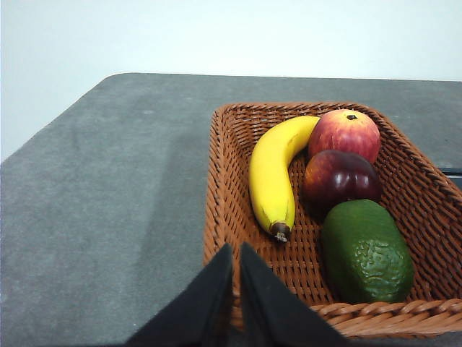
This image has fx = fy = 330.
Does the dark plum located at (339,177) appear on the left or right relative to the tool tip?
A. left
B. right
B
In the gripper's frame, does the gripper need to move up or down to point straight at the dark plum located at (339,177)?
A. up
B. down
B
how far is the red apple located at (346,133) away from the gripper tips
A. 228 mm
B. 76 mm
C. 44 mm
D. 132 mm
A
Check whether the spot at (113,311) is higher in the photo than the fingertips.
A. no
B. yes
A
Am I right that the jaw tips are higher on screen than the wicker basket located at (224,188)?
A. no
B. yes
A
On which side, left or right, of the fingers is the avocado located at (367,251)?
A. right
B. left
A
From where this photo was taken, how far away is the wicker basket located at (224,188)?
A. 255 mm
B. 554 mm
A
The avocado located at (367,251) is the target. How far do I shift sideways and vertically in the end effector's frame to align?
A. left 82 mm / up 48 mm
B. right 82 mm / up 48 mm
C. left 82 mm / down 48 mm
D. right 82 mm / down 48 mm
D
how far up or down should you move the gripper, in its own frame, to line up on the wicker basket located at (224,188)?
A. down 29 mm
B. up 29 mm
A
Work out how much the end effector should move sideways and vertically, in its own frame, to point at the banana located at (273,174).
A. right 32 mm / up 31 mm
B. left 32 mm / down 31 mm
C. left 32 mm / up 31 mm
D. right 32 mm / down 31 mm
D
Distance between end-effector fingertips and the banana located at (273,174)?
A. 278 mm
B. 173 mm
B
